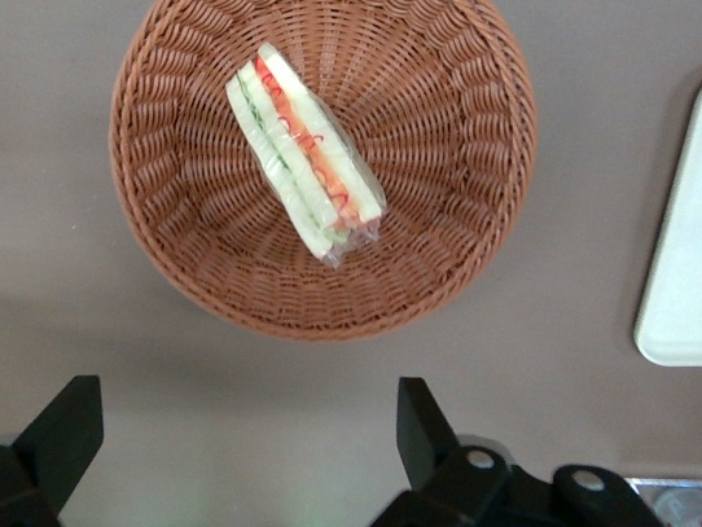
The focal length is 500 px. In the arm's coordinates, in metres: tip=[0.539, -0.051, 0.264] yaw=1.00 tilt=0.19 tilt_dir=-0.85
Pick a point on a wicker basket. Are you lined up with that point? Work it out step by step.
Wicker basket: pixel (386, 31)
Going straight down, the gripper lands at: (290, 176)
Error right in the picture ≈ 0.070 m
Error up in the picture ≈ 0.109 m
Picture right, in the arm's axes = (cos(yaw), sin(yaw)) = (cos(1.00), sin(1.00)) = (0.540, 0.841)
Picture up, in the arm's axes = (-sin(yaw), cos(yaw)) = (-0.841, 0.540)
Move = error right × picture right + error up × picture up = 0.070 × (0.540, 0.841) + 0.109 × (-0.841, 0.540) = (-0.054, 0.118) m
Target = tip + move = (0.539, -0.051) + (-0.054, 0.118) = (0.485, 0.067) m
Length of the move = √((-0.054)² + 0.118²) = 0.130 m
Lined up (within 0.02 m)? 0.130 ≥ 0.02, so no
